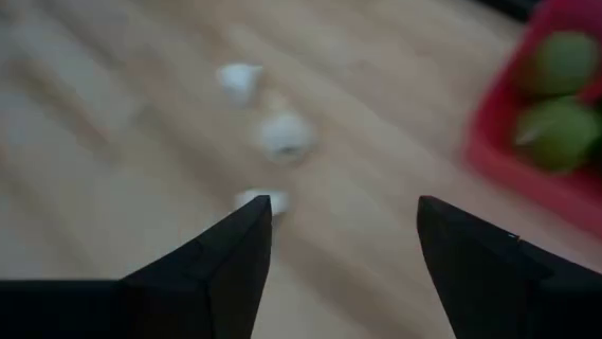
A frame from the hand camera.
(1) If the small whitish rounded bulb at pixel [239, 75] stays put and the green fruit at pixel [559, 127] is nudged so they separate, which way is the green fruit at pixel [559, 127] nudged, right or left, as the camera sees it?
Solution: right
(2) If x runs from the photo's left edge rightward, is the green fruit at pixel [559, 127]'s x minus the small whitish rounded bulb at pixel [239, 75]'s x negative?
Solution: no
